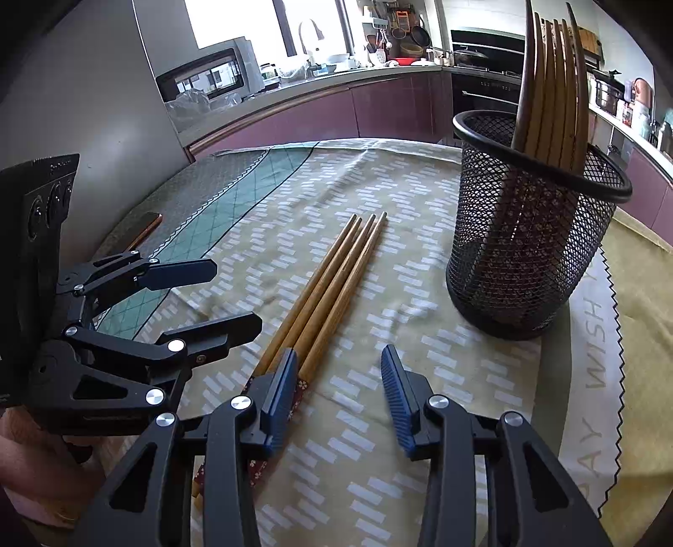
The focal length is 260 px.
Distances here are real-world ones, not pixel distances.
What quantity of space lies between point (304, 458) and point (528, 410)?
0.112m

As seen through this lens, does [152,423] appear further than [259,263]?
No

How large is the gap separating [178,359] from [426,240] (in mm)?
170

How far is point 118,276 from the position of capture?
118 mm

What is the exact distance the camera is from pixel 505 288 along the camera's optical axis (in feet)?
0.337

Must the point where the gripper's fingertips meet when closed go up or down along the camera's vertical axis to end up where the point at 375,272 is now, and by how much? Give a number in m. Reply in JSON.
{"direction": "up", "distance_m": 0.049}

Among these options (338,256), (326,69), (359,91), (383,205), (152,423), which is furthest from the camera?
(326,69)

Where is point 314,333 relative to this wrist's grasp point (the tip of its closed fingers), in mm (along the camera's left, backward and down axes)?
(15, -14, -13)

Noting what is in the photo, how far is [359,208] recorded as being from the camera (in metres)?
0.217

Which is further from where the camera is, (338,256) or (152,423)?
(338,256)

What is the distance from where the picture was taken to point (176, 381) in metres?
0.080

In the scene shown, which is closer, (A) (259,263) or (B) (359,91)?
(A) (259,263)

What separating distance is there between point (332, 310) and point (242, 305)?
67 mm

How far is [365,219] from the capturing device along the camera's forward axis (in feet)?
0.676

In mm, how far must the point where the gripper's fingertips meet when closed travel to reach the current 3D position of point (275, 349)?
38

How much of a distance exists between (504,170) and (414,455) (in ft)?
0.325

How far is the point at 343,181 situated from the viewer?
0.814 feet

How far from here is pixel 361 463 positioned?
98mm

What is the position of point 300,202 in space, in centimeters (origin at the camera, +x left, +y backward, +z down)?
(3.8, -24.2, -8.8)

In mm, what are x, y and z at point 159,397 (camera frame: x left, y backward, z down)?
(62, -68, 37)

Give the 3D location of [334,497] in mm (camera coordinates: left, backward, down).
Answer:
(2, -88, 92)

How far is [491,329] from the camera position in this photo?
0.402 feet

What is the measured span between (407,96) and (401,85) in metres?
0.103

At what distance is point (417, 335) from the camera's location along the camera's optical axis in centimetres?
13.4

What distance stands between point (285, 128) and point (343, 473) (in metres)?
0.871

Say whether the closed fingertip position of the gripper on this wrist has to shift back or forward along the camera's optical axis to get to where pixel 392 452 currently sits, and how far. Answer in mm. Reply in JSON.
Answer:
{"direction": "back", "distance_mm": 31}

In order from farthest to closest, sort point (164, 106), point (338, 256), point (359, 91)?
1. point (359, 91)
2. point (164, 106)
3. point (338, 256)
